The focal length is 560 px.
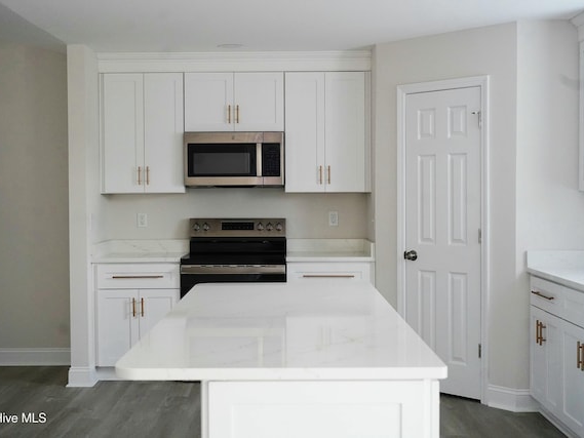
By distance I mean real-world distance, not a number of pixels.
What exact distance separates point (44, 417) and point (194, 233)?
1695 mm

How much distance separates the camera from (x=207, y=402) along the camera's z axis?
4.53ft

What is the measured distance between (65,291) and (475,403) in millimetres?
3070

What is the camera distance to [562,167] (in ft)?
10.9

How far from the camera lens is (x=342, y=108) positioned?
161 inches

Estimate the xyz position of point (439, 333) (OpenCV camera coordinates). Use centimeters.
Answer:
(96, 74, 364)

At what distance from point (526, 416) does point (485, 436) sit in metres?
0.45

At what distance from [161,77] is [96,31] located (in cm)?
62

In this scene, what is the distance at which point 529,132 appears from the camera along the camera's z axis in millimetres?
3350

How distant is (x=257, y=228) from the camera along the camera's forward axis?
4382 mm

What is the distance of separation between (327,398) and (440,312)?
2.42m

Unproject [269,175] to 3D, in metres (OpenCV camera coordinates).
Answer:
(-0.17, -0.31, 4.07)

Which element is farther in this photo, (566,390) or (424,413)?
(566,390)

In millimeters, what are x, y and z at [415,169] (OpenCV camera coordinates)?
(813, -325, 3702)

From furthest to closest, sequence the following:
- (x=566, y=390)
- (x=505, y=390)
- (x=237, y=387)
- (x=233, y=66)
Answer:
(x=233, y=66)
(x=505, y=390)
(x=566, y=390)
(x=237, y=387)

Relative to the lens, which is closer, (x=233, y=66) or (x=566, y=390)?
(x=566, y=390)

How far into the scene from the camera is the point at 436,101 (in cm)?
359

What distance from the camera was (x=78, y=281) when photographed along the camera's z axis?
3876 mm

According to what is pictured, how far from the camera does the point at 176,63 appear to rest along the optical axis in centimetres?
407

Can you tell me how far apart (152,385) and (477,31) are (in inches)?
123

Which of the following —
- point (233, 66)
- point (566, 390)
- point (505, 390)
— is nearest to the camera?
point (566, 390)

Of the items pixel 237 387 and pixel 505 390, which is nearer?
pixel 237 387

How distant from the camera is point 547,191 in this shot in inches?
132
